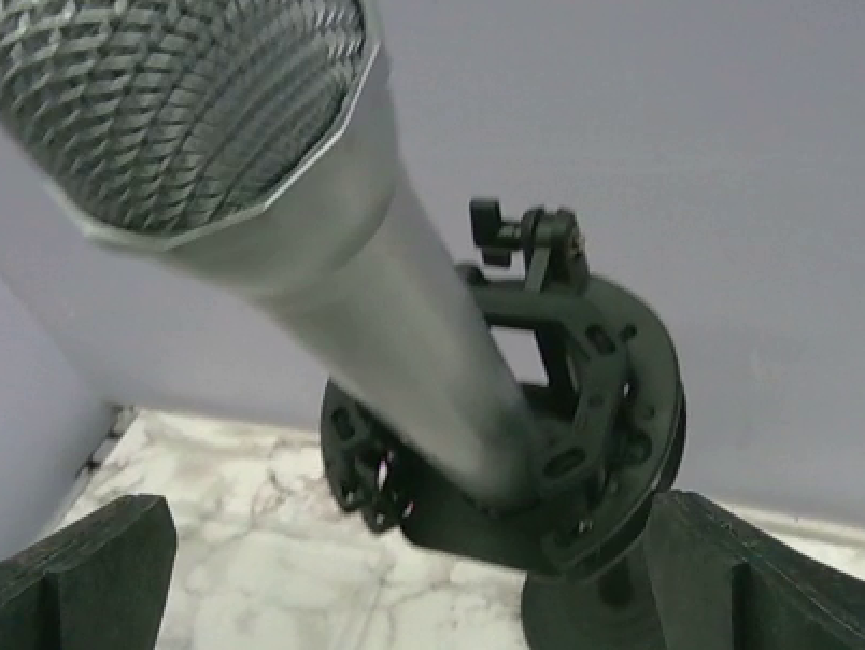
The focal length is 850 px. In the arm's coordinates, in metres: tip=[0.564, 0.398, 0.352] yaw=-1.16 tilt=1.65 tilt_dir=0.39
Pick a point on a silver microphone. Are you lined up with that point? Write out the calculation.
Silver microphone: pixel (166, 39)
Spot straight below the gripper: (408, 516)
Offset right in the picture: about -0.001 m
Offset up in the picture: about -0.004 m
Picture right, in the arm's axes = (cos(yaw), sin(yaw)) = (cos(-1.16), sin(-1.16)) = (0.399, -0.917)
Picture up, in the arm's axes = (-sin(yaw), cos(yaw)) = (0.917, 0.399)
Move = offset right * picture right + offset up * picture up = -0.001 * (0.399, -0.917) + (-0.004) * (0.917, 0.399) = (-0.004, -0.001) m
Target = tip + move = (0.564, 0.398) + (-0.004, -0.001) = (0.560, 0.397) m
Length of the move = sqrt((-0.004)^2 + (-0.001)^2) = 0.004 m
Lined up (within 0.02 m)? 0.004 < 0.02, so yes
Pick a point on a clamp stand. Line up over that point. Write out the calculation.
Clamp stand: pixel (612, 401)
Spot straight below the gripper: (408, 516)
Offset right in the picture: about 0.040 m
Offset up in the picture: about 0.062 m
Picture right, in the arm's axes = (cos(yaw), sin(yaw)) = (cos(-1.16), sin(-1.16)) = (0.399, -0.917)
Picture up, in the arm's axes = (-sin(yaw), cos(yaw)) = (0.917, 0.399)
Move = offset right * picture right + offset up * picture up = 0.040 * (0.399, -0.917) + 0.062 * (0.917, 0.399) = (0.073, -0.012) m
Target = tip + move = (0.564, 0.398) + (0.073, -0.012) = (0.637, 0.386) m
Length of the move = sqrt(0.073^2 + (-0.012)^2) = 0.074 m
Lined up to begin with (within 0.02 m)? 0.074 >= 0.02, so no
